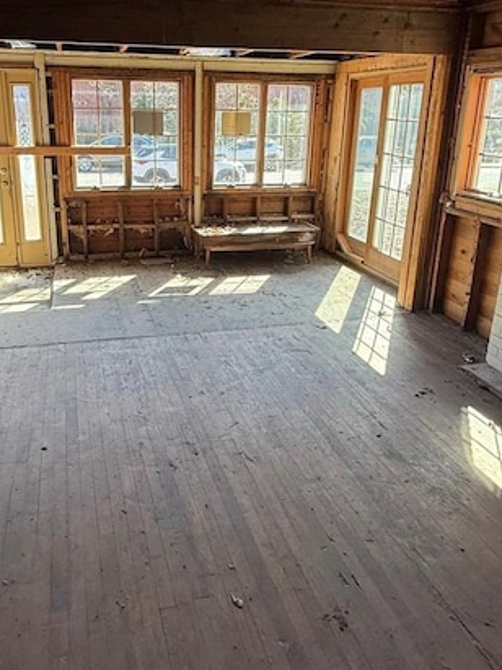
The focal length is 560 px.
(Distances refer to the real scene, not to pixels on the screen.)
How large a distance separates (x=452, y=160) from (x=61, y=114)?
4.43 m

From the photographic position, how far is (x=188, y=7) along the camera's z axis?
12.4 ft

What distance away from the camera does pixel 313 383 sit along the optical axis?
13.8ft

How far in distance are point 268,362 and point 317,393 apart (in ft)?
1.93

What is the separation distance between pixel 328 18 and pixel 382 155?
2.56 meters

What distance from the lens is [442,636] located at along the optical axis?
2343 millimetres

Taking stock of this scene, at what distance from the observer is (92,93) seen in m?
6.41

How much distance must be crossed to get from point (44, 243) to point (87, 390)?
11.8ft

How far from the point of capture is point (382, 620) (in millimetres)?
2396

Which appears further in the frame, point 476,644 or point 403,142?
point 403,142

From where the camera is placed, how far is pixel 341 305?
5821mm

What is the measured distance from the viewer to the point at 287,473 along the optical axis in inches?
127

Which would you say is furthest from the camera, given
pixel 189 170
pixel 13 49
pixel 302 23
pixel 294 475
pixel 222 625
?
pixel 189 170

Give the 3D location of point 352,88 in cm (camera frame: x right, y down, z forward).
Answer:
(126, -312, 682)

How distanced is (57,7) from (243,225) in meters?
4.09

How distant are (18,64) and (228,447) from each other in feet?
17.0

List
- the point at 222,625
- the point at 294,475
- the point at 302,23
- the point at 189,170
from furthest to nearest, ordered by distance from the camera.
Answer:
the point at 189,170, the point at 302,23, the point at 294,475, the point at 222,625

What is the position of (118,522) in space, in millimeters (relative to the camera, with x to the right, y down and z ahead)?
(-664, 897, 2790)

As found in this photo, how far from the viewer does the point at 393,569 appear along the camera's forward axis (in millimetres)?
2634

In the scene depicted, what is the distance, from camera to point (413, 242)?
5485 mm

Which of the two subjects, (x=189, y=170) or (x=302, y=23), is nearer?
(x=302, y=23)

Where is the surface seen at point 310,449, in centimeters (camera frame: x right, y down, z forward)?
(34, 65, 344)

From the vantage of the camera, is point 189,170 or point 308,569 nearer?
point 308,569
